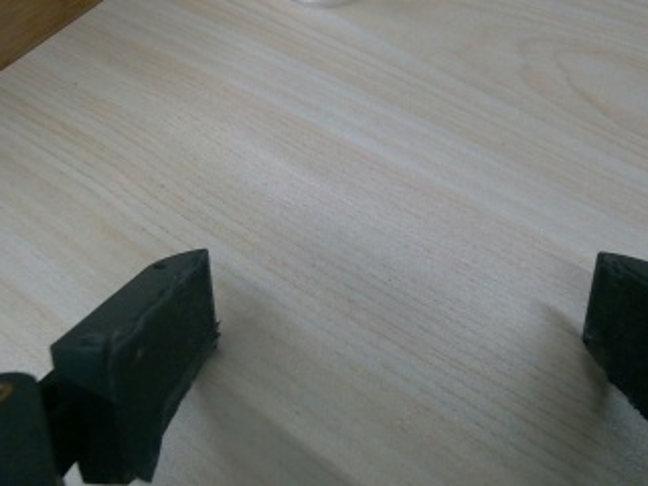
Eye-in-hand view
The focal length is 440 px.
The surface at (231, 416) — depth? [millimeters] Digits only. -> 95
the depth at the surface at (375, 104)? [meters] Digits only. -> 0.134
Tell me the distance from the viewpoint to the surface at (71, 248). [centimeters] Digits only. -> 11.8
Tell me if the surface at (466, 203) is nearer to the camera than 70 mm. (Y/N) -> N
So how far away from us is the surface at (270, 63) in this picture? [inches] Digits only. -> 5.8
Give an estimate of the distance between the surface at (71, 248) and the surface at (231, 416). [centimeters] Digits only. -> 6.2
